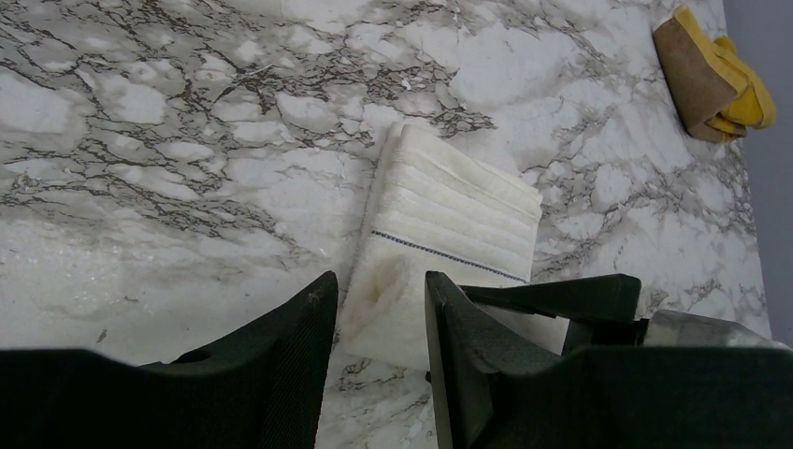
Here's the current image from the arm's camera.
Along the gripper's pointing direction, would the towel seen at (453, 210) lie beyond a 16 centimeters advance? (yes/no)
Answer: no
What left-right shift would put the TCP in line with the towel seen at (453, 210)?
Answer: 4.5 centimeters right
